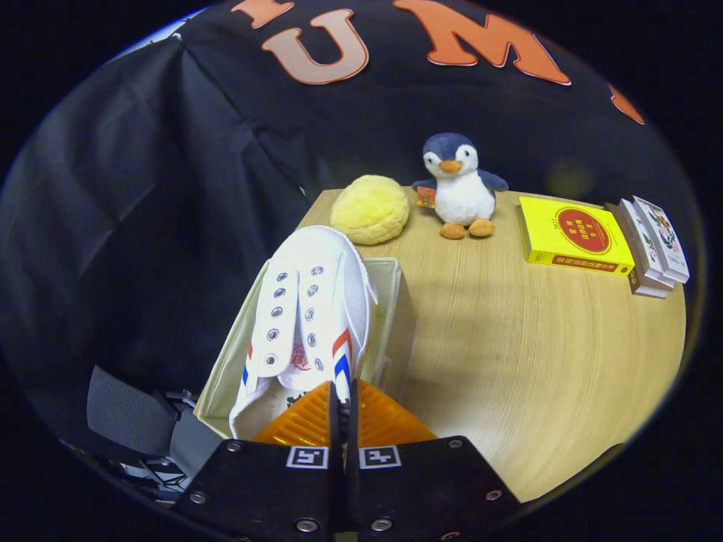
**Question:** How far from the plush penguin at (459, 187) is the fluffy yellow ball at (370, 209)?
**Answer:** 170 mm

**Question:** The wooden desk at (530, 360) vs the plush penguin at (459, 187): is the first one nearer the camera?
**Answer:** Yep

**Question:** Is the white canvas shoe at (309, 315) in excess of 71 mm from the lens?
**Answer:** Yep

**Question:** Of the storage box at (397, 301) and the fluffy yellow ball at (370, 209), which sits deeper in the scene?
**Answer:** The fluffy yellow ball

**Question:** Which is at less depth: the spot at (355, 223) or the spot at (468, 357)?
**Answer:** The spot at (468, 357)

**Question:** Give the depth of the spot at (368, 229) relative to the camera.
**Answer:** 454 mm

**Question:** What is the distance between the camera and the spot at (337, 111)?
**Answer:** 607 mm

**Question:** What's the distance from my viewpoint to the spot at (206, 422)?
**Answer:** 187 mm

